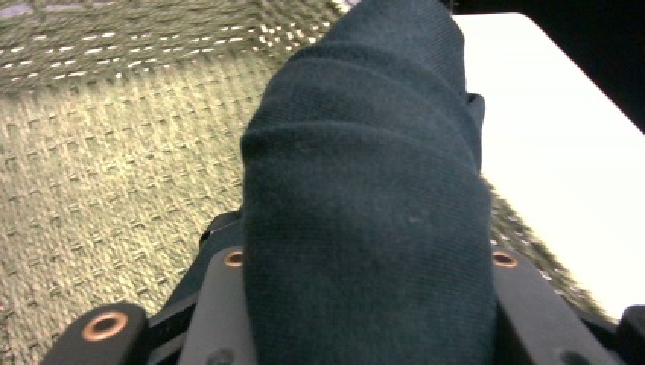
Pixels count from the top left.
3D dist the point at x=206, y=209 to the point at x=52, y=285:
0.097 meters
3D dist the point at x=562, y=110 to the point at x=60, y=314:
0.596 meters
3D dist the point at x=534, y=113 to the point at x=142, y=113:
0.470 meters
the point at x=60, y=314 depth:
0.185 meters
